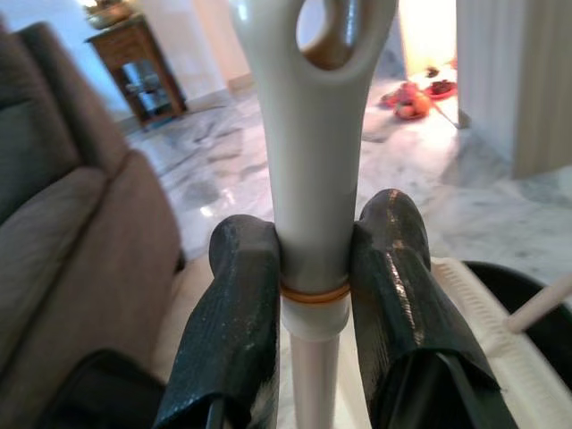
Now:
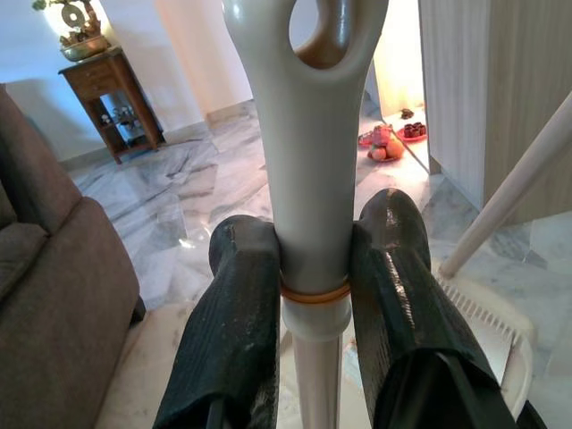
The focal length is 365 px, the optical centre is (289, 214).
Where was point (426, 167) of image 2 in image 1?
[455, 122]
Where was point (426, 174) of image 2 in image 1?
[455, 129]
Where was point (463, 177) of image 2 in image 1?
[493, 127]
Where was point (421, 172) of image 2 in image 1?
[449, 127]
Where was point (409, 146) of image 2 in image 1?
[436, 102]
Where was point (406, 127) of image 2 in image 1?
[433, 84]
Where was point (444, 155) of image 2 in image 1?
[474, 111]
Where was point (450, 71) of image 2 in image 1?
[485, 18]
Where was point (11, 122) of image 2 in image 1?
[70, 75]
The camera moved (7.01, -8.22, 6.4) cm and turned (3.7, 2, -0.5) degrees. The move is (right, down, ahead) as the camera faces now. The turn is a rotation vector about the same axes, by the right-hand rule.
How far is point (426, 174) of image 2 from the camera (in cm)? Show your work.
In image 1: (455, 129)
Lens distortion: small
Without the rotation = (455, 129) rotated by (-3.7, -2, 0.5) degrees = (439, 156)
Disparity in y = 156 - 174 = -18 px
Pixels from centre = 156 - 214 = -58 px
Depth = (focal length · move down - pixels from centre · move ahead) / disparity = (365 · (-8.22) - (-58) · 6.4) / (-18) = (-3000.3 - (-371.2)) / (-18) = -2629.1 / (-18) = 146.1 cm
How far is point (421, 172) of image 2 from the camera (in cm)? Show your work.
In image 1: (449, 127)
Lens distortion: small
Without the rotation = (449, 127) rotated by (-3.7, -2, 0.5) degrees = (433, 154)
Disparity in y = 154 - 172 = -18 px
Pixels from centre = 154 - 214 = -60 px
Depth = (focal length · move down - pixels from centre · move ahead) / disparity = (365 · (-8.22) - (-60) · 6.4) / (-18) = (-3000.3 - (-384)) / (-18) = -2616.3 / (-18) = 145.4 cm
